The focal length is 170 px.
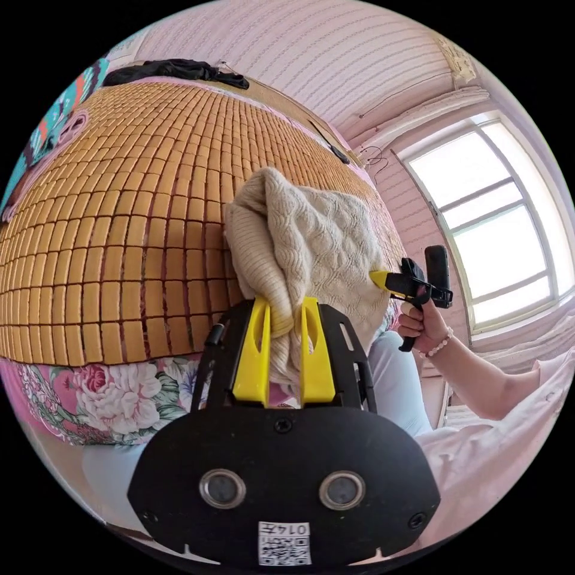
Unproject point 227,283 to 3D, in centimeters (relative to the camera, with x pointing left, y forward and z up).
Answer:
(7.8, 20.2, 1.2)

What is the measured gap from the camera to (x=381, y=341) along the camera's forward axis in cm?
46.9

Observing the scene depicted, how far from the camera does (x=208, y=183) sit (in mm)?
216

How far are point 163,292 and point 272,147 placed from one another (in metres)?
0.48

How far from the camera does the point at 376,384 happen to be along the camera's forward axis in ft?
1.21

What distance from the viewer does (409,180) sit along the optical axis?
1.27m

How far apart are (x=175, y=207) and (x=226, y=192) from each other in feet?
0.29

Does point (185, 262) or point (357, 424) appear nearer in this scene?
point (357, 424)

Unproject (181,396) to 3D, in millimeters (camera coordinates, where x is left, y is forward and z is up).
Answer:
(116, 137, -110)

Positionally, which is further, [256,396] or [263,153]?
[263,153]

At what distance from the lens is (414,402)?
0.988 ft

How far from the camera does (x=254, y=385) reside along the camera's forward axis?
2.50 inches

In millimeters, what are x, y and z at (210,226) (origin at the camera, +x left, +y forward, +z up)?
(108, 204, 91)

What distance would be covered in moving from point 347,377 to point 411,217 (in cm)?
193.3

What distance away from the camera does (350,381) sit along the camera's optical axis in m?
0.07

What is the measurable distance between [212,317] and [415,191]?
2.06m

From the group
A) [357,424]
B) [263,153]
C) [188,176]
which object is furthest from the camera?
[263,153]

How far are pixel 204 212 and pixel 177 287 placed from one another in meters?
0.11

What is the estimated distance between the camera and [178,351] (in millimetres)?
147

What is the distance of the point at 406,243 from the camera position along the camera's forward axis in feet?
4.67

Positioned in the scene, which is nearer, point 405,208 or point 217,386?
point 217,386

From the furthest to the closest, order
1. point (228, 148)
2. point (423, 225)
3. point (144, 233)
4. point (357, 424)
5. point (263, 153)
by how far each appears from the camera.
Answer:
point (423, 225)
point (263, 153)
point (228, 148)
point (144, 233)
point (357, 424)

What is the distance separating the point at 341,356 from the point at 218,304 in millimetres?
157
